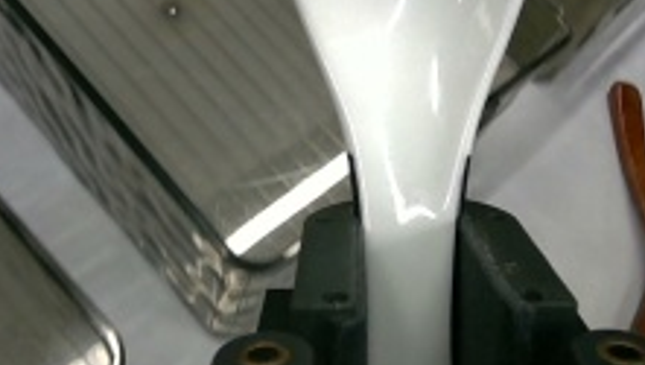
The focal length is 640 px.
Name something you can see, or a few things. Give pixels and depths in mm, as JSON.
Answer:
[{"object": "white spoon", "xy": [407, 48], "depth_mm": 83}]

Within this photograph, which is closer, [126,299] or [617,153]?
[126,299]

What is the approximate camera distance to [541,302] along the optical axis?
7.2cm

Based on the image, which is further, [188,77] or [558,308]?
[188,77]

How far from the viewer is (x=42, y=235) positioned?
0.224 m

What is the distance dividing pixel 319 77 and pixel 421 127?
0.203 metres

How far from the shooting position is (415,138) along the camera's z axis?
84 mm

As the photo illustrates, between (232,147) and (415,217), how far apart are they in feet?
0.584

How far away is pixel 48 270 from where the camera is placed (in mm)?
218

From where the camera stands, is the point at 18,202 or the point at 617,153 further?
the point at 617,153

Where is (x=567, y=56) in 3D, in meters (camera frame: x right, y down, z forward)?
(0.118, -0.060, 0.301)

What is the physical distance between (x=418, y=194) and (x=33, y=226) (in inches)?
7.11

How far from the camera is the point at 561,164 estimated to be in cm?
29.5

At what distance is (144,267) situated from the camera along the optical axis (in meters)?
0.228

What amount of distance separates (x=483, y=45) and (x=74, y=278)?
0.592 ft

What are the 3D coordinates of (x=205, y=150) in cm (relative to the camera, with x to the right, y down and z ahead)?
(-4.5, -1.2, 25.2)

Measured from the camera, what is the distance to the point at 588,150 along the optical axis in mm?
303

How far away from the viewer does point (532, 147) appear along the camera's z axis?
0.968 feet
